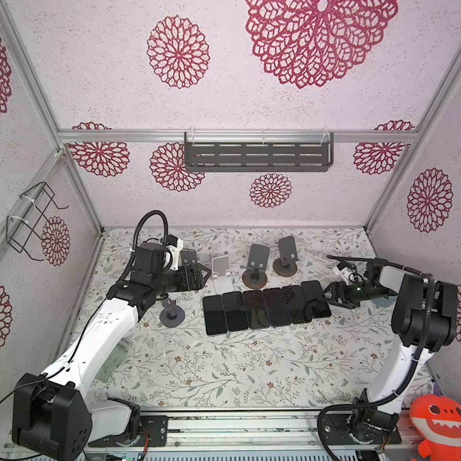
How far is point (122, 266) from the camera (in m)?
1.108
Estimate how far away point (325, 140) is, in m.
0.945
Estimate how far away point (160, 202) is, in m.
1.185
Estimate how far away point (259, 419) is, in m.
0.784
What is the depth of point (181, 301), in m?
1.014
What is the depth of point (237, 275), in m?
1.082
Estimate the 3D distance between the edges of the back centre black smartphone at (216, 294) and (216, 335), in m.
0.154
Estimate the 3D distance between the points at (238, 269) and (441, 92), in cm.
82.9
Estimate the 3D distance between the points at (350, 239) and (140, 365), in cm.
94.4
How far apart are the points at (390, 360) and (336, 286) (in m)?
0.327
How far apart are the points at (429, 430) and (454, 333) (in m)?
0.335
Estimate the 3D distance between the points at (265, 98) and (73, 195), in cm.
77.9
